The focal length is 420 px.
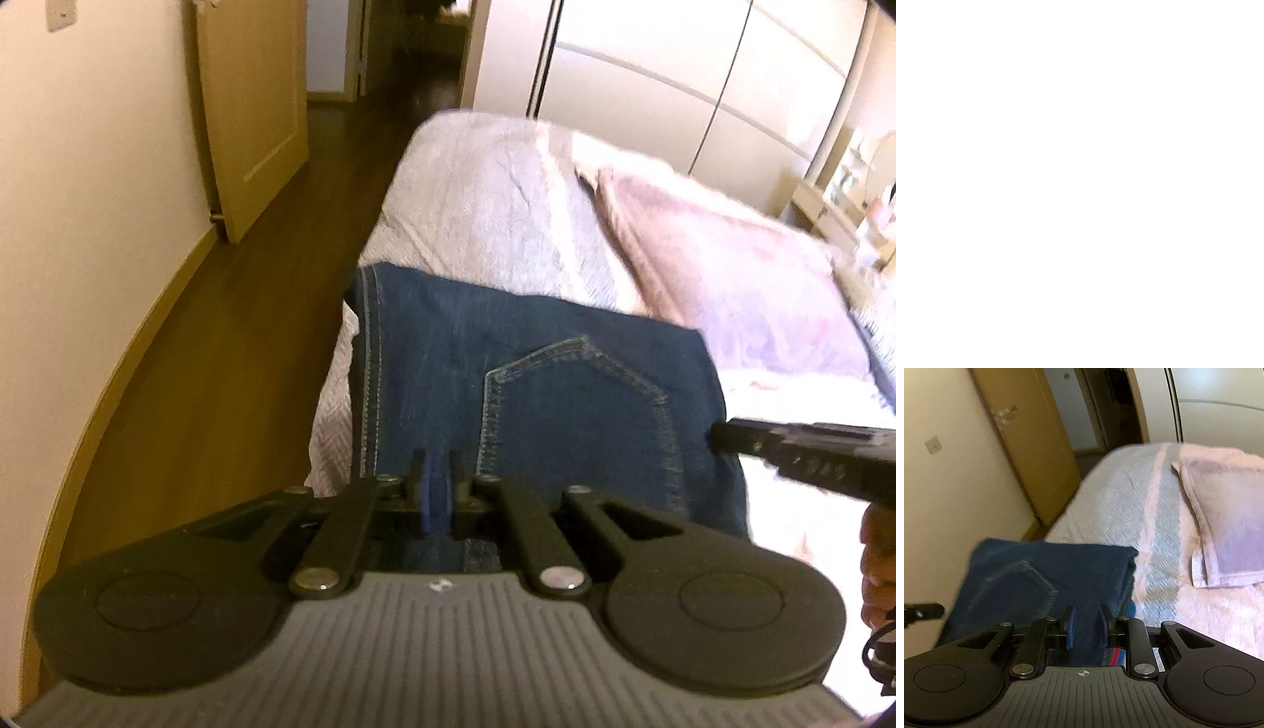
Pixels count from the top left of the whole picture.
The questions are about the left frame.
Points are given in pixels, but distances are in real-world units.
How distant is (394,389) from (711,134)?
220.7 centimetres

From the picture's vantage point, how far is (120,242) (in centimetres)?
87.2

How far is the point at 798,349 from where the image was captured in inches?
21.82

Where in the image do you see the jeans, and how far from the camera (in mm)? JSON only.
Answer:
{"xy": [522, 359], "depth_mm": 233}

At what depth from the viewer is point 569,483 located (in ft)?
0.619

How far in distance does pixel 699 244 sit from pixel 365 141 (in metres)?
1.992

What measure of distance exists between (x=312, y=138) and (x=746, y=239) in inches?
85.99

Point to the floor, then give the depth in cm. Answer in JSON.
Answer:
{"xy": [236, 347], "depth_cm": 114.3}

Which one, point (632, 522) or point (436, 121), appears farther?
point (436, 121)

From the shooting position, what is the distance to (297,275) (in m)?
1.352

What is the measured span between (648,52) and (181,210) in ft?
6.477

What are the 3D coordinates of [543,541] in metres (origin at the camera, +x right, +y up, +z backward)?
(0.018, -0.034, -0.071)

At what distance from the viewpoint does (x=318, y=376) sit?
1129mm

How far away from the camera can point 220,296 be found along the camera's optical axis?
1257mm

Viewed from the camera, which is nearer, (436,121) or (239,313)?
(436,121)

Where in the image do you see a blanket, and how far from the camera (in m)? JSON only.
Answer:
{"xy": [745, 280], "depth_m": 0.547}

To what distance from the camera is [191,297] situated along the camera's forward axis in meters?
1.231

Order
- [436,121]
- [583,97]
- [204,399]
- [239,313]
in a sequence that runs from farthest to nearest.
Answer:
[583,97], [239,313], [204,399], [436,121]

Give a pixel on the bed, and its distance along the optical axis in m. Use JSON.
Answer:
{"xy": [486, 207], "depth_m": 0.614}

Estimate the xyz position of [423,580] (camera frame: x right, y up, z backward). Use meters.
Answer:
(-0.003, -0.035, -0.061)

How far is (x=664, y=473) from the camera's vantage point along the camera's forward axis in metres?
0.198
